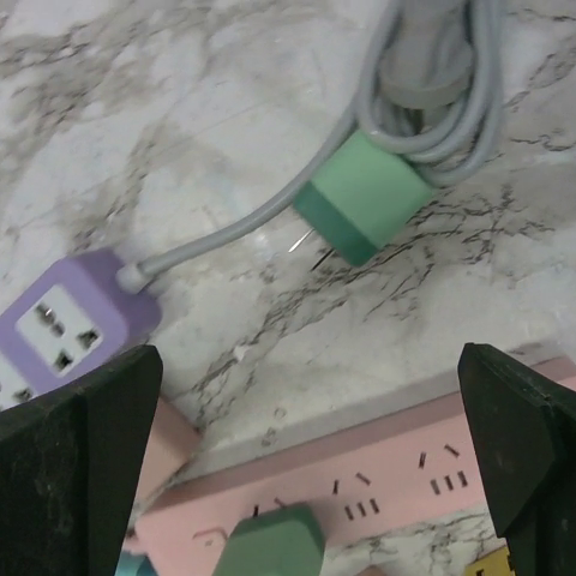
1. Determine whether the purple power strip at (75, 321) is within 6 cm of the end-effector fingertips. Yes or no?
no
2. Does the green plug at (364, 192) lie closer than 6 cm to the tips of the claw? Yes or no?
no
3. How far apart are the fingertips and the pink power strip at (385, 474)? No need to be exact.
11 cm
